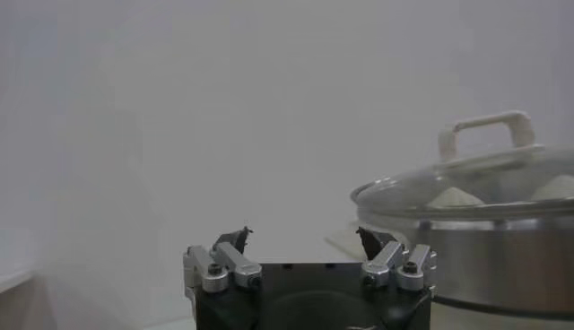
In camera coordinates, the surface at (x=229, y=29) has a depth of 23 inches.
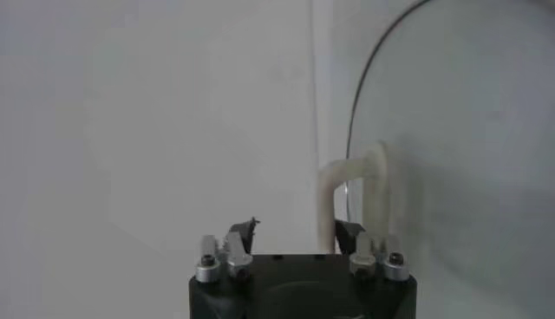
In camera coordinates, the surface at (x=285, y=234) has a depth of 23 inches.
